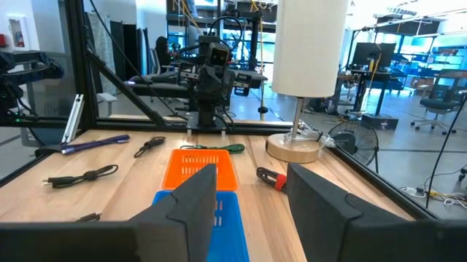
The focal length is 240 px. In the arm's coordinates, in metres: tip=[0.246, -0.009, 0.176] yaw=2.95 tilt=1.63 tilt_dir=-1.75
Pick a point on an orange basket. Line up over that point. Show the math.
Orange basket: at (188, 159)
Where the gripper would land: below the picture
Error right in the picture: about -0.087 m
Error up in the picture: about 0.339 m
Picture right, in the arm's axes = (cos(yaw), sin(yaw)) = (cos(2.95), sin(2.95)) = (-0.982, 0.190)
Picture up, in the arm's axes = (-sin(yaw), cos(yaw)) = (-0.190, -0.982)
Move = error right * picture right + error up * picture up = -0.087 * (-0.982, 0.190) + 0.339 * (-0.190, -0.982) = (0.021, -0.349) m
Goal = tip + move = (0.246, -0.009) + (0.021, -0.349) = (0.267, -0.358) m
Length of the move = sqrt(0.021^2 + (-0.349)^2) = 0.350 m
Lined up already (within 0.02 m)? 0.350 >= 0.02, so no
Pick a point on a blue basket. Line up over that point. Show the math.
Blue basket: at (228, 247)
Where the gripper would land: below the picture
Error right in the picture: about -0.002 m
Error up in the picture: about 0.129 m
Picture right, in the arm's axes = (cos(yaw), sin(yaw)) = (cos(2.95), sin(2.95)) = (-0.982, 0.190)
Picture up, in the arm's axes = (-sin(yaw), cos(yaw)) = (-0.190, -0.982)
Move = error right * picture right + error up * picture up = -0.002 * (-0.982, 0.190) + 0.129 * (-0.190, -0.982) = (-0.023, -0.127) m
Goal = tip + move = (0.246, -0.009) + (-0.023, -0.127) = (0.223, -0.136) m
Length of the move = sqrt((-0.023)^2 + (-0.127)^2) = 0.129 m
Lined up already (within 0.02 m)? 0.129 >= 0.02, so no
